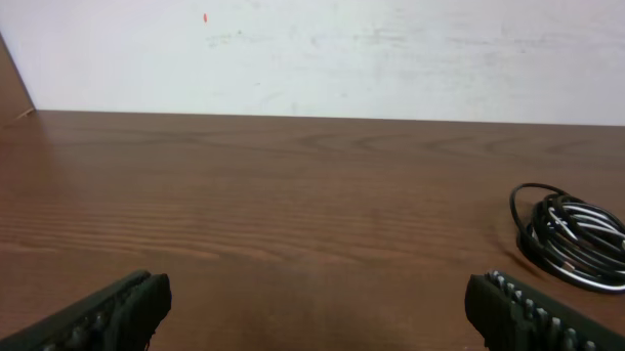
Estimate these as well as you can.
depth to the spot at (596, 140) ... 548 mm
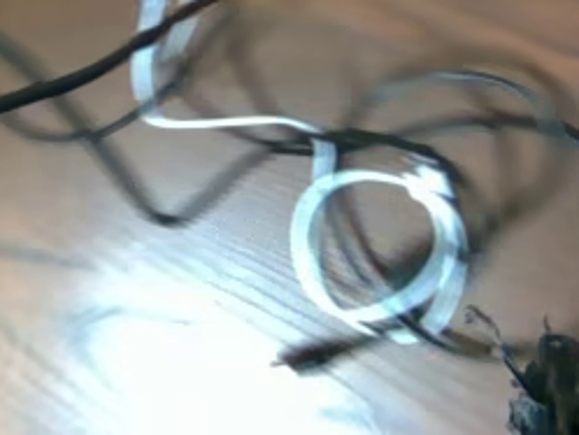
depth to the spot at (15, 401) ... 478 mm
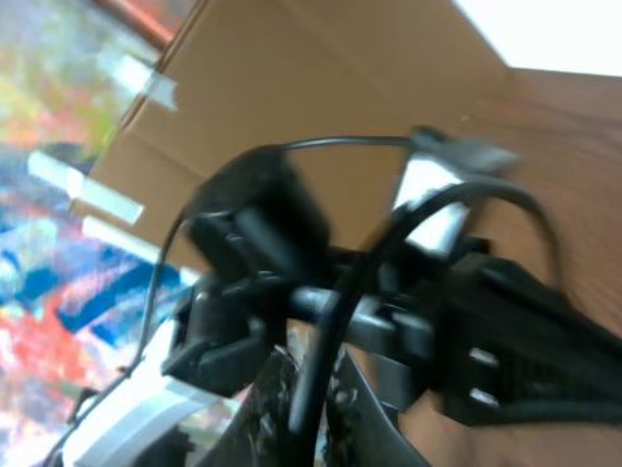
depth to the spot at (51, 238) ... 865 mm
